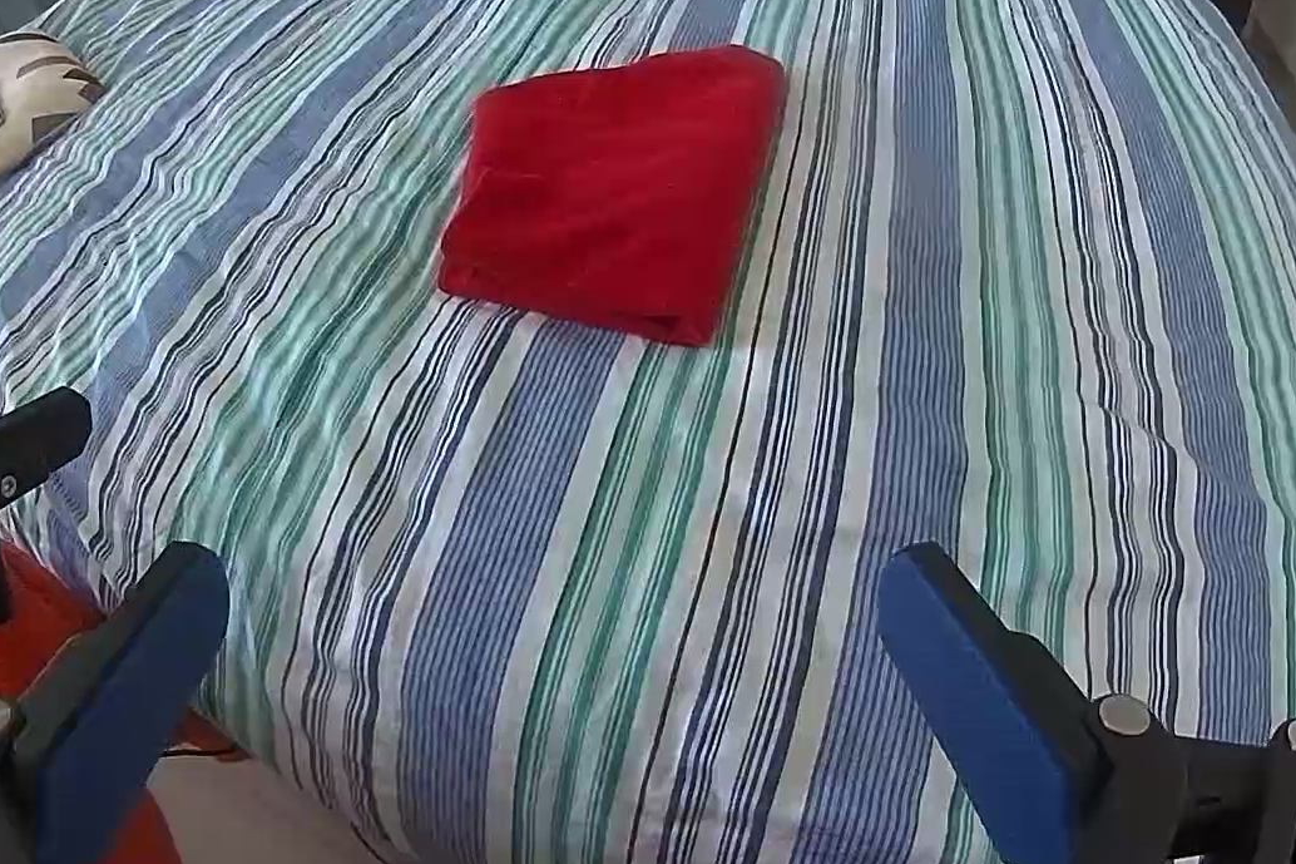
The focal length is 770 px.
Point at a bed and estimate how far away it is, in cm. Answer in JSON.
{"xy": [1101, 267], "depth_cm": 41.9}
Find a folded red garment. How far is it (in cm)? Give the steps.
Location: (612, 192)
Edge pixels: (468, 144), (754, 207)
Apparent size = √((754 - 468)² + (207 - 144)²) = 293 px
Actual size ≈ 20.2 cm
Distance from the camera = focal length · actual size / apparent size = 770 · 20.2 / 293 = 53.1 cm
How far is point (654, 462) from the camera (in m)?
0.393
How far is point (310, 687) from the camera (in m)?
0.372
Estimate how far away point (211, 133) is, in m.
0.685
